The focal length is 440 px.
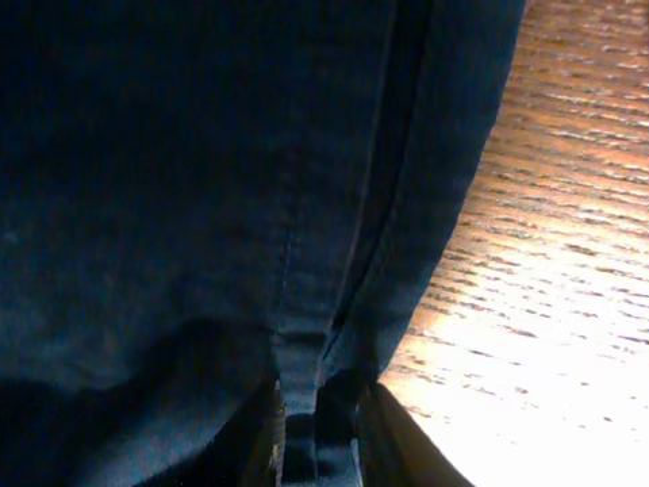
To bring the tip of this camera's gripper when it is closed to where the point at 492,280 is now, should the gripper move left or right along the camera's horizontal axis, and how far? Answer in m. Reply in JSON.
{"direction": "right", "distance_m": 0.036}

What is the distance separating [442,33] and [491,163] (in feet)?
0.082

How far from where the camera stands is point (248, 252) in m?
0.117

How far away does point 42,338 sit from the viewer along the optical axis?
0.135 metres

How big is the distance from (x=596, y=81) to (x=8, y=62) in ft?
0.420

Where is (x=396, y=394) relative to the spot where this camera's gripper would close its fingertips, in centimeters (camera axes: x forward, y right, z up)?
(1.0, 1.9, -0.2)

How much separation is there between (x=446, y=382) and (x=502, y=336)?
0.056 ft

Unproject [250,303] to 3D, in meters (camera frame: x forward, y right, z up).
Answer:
(0.121, -0.020, -0.017)

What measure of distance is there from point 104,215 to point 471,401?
0.345ft

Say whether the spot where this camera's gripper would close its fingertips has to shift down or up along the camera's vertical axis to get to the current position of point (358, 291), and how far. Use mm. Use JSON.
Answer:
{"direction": "up", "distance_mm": 22}

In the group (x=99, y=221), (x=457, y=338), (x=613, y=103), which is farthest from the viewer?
(x=99, y=221)

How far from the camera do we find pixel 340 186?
4.19 inches

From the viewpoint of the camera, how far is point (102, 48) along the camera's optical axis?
0.328 feet

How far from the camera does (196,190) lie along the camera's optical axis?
0.371 feet

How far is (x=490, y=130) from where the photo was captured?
3.20 inches

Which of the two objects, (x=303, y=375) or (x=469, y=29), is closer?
(x=469, y=29)

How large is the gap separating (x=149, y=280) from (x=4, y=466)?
10.1 cm

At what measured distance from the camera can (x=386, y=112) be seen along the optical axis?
0.087 meters

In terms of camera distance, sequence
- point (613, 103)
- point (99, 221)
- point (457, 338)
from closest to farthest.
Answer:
point (613, 103), point (457, 338), point (99, 221)

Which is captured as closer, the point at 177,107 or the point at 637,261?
the point at 637,261

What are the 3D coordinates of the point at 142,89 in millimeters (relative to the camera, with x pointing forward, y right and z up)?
(104, -44, 37)

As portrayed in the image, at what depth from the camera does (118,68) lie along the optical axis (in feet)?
0.336

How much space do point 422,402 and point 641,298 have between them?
51 millimetres

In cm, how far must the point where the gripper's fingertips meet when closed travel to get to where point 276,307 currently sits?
3.2

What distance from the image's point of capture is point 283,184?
10.9cm

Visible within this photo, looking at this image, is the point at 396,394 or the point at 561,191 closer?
the point at 561,191

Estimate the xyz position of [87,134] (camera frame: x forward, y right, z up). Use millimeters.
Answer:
(112, -61, 28)
